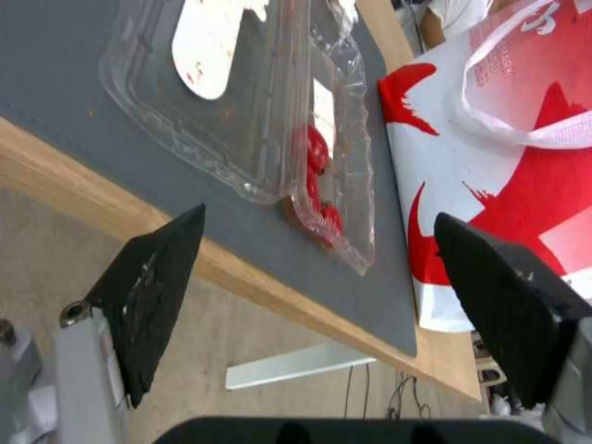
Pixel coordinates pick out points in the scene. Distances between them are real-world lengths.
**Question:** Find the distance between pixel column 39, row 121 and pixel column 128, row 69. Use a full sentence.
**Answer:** Taking depth into account, pixel column 39, row 121 and pixel column 128, row 69 are 1.8 inches apart.

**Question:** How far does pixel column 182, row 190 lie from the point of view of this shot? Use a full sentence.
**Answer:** Pixel column 182, row 190 has a depth from the camera of 6.1 inches.

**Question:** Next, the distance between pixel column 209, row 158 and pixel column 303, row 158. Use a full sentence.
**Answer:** Pixel column 303, row 158 lies at a distance from pixel column 209, row 158 of about 2.4 inches.

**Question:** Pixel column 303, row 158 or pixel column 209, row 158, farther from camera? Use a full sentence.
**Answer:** Seen from the camera, of pixel column 303, row 158 and pixel column 209, row 158 the further one is pixel column 303, row 158.

